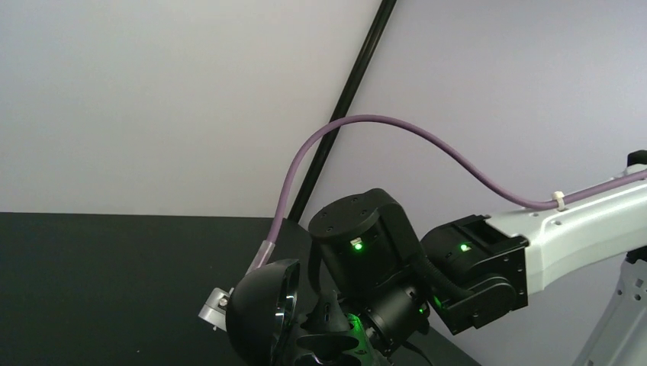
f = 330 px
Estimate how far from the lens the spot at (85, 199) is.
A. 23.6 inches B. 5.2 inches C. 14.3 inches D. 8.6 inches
A.
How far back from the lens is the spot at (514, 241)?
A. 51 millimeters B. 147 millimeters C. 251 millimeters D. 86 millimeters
C.
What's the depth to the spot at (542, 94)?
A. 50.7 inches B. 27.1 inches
B.
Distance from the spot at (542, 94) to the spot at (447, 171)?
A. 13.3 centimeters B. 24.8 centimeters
B.
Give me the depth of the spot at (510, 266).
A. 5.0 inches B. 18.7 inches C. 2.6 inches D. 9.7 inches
D.
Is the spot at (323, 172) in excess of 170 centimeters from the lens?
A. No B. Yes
A.
